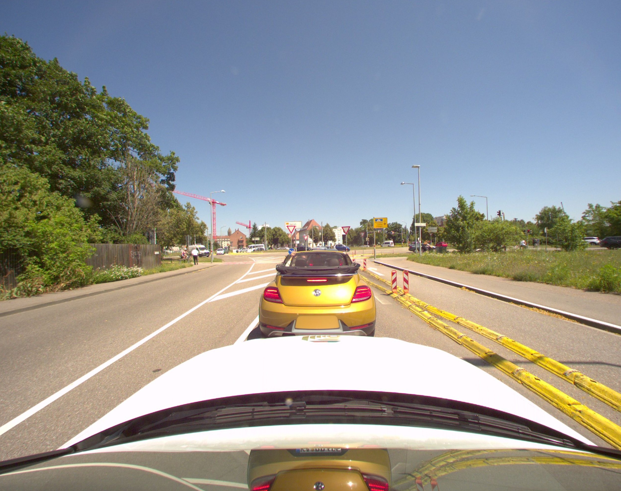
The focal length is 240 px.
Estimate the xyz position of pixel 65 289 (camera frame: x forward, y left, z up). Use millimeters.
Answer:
(10568, 10390, -1852)

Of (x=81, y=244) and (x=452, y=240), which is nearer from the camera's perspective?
(x=81, y=244)

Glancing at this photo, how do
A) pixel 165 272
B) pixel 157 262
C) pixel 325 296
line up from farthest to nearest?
pixel 157 262, pixel 165 272, pixel 325 296

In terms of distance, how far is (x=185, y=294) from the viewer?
28.1 feet

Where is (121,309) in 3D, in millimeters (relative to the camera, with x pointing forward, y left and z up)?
(6763, 5179, -1737)

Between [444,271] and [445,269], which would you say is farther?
[445,269]

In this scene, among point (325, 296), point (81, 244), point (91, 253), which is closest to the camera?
point (325, 296)

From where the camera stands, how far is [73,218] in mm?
13447

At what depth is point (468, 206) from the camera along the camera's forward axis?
2235 cm

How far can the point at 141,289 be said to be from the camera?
10619 mm

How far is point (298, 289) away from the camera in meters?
3.46

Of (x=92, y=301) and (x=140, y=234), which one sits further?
(x=140, y=234)

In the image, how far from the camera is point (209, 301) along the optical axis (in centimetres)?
710

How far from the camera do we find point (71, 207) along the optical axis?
1299 cm

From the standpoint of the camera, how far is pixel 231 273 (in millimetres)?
15891

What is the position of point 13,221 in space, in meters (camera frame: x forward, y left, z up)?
(10.49, 12.47, 1.00)

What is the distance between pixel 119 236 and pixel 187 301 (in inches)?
491

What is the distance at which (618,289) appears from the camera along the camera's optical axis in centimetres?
571

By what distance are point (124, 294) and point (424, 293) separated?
35.6 ft

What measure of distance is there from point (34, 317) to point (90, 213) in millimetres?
12980

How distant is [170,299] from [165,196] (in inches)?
778

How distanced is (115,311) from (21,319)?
1925 millimetres

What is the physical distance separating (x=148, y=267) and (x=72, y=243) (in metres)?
7.07
